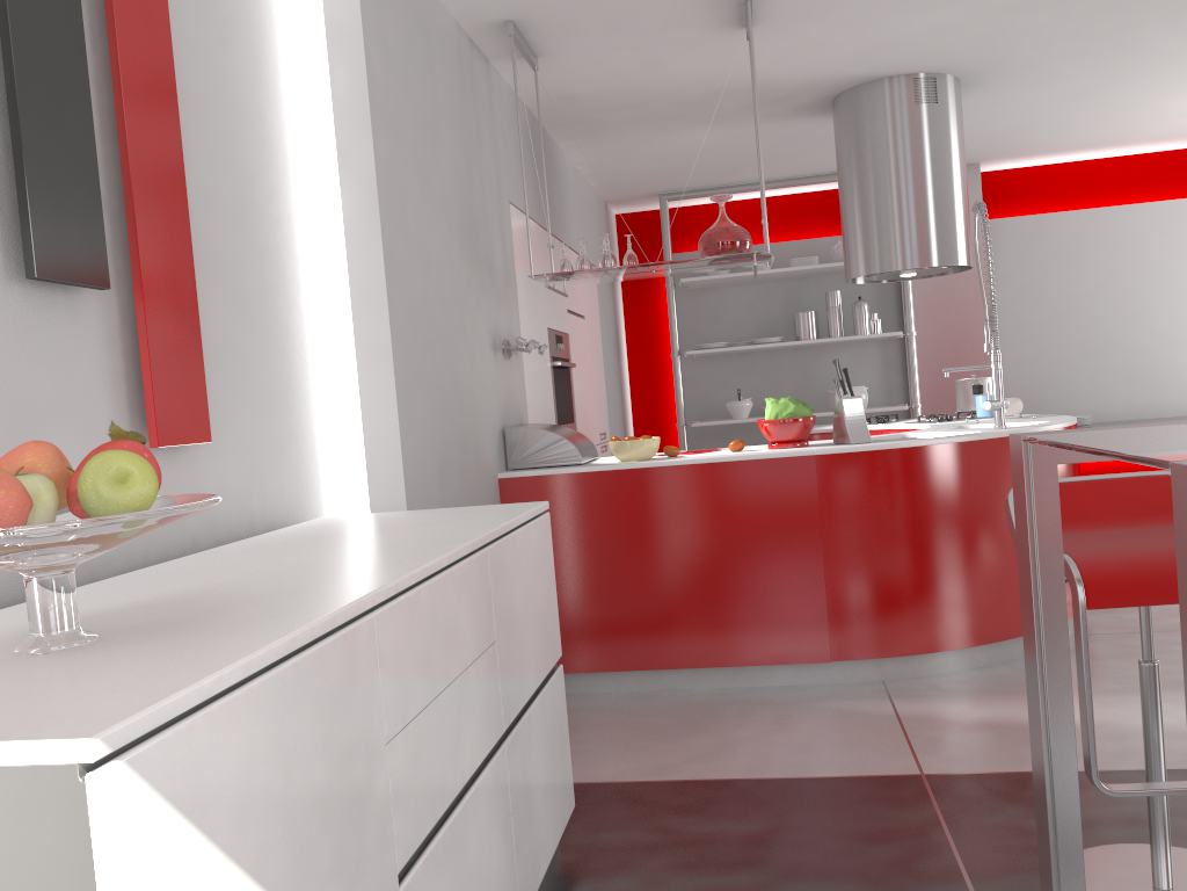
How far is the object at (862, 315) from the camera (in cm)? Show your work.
Opposite edges: (860, 295), (861, 335)
Physical span ≈ 27.8 cm
Span in the image = √((861 - 860)² + (335 - 295)²) = 40 px
Focal length ≈ 1030 px
Distance = focal length × physical span / span in the image = 1030 × 27.8 / 40 = 715.9 cm
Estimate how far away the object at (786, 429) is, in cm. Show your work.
Opposite edges: (757, 425), (815, 421)
Physical span ≈ 22.7 cm
Span in the image = √((815 - 757)² + (425 - 421)²) = 58 px
Distance = focal length × physical span / span in the image = 1030 × 22.7 / 58 = 403.1 cm
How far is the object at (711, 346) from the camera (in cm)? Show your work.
Opposite edges: (695, 348), (731, 346)
Physical span ≈ 25.8 cm
Span in the image = √((731 - 695)² + (348 - 346)²) = 36 px
Distance = focal length × physical span / span in the image = 1030 × 25.8 / 36 = 738.2 cm
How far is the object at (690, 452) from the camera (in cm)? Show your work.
Opposite edges: (655, 454), (726, 449)
Physical span ≈ 29.5 cm
Span in the image = √((726 - 655)² + (454 - 449)²) = 71 px
Distance = focal length × physical span / span in the image = 1030 × 29.5 / 71 = 428.0 cm
